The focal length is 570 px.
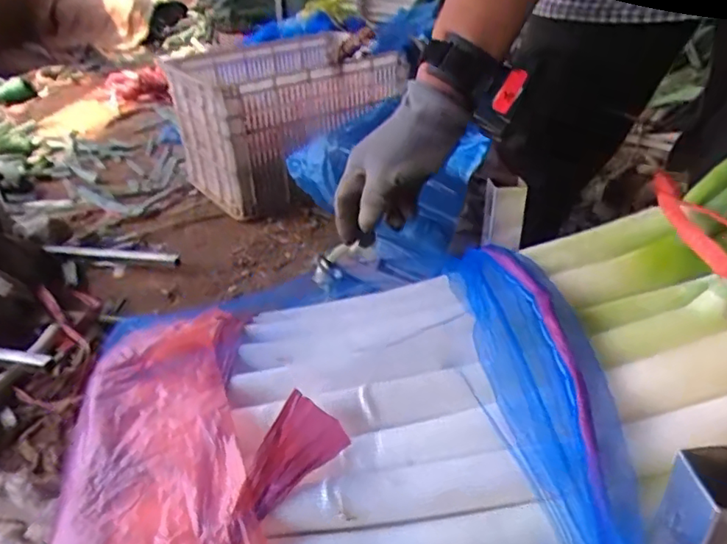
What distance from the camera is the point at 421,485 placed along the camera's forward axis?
0.881 ft

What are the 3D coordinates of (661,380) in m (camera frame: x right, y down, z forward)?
(0.138, 0.050, 0.263)

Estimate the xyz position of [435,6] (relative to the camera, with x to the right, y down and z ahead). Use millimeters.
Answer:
(234, -857, 1826)

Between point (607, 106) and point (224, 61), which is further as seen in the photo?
point (224, 61)

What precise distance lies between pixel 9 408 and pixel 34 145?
37.94 inches

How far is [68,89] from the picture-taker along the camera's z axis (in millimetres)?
1904

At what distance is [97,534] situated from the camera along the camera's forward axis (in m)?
0.268

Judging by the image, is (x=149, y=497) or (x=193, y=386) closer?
(x=149, y=497)

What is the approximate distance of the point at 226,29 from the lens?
2.156 meters

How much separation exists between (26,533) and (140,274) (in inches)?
20.61

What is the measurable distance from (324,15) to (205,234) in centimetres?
77.6

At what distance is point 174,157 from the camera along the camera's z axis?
5.110ft

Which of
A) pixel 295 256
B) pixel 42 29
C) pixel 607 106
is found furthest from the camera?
pixel 42 29

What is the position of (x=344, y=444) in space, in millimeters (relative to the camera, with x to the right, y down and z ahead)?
(-10, 87, 286)

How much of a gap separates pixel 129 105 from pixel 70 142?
12.85 inches

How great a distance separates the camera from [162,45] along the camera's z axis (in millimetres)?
2360

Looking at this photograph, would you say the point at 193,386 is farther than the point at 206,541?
Yes

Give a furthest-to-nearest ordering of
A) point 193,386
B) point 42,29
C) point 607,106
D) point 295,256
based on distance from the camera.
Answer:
point 42,29 → point 295,256 → point 607,106 → point 193,386

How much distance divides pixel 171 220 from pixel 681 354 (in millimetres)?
1154

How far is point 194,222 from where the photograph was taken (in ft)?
4.076

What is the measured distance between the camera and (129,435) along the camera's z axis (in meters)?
0.303

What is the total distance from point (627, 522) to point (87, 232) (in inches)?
46.90

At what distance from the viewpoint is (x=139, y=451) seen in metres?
0.295
